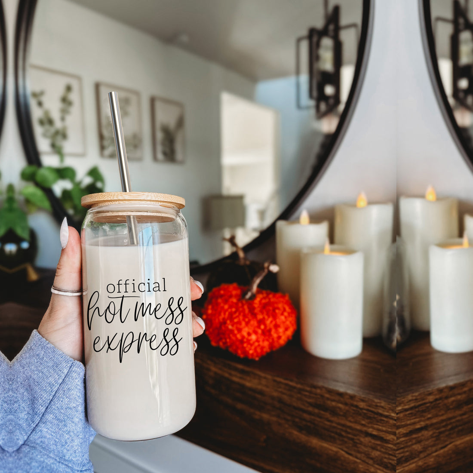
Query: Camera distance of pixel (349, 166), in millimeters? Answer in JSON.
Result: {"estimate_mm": 621}
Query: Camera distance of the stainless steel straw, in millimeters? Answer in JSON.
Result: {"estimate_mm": 428}
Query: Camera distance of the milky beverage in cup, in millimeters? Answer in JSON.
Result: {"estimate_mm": 393}
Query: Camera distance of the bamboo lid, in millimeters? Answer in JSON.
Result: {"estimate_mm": 386}
